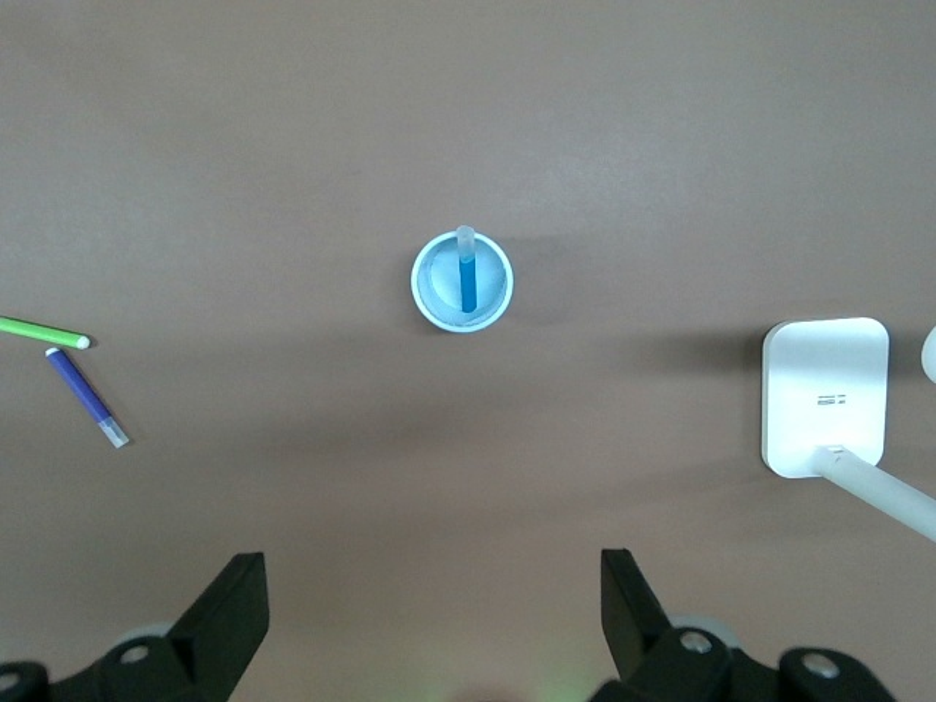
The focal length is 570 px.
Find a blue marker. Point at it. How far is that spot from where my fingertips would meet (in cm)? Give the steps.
Where the fingertips would meet: pixel (434, 559), depth ≈ 16.4 cm
Blue marker: pixel (56, 357), depth ≈ 62.6 cm
Forward = object depth − fingertip depth = 62.6 − 16.4 = 46.2 cm
Right of the fingertips ≈ -45.3 cm
Down from the fingertips ≈ -5.5 cm
Total distance = √(forward² + right² + down²) = √(46.2² + (-45.3)² + (-5.5)²) = 64.9 cm
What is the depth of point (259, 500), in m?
0.66
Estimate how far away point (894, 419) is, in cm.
59.5
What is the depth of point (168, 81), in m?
0.57
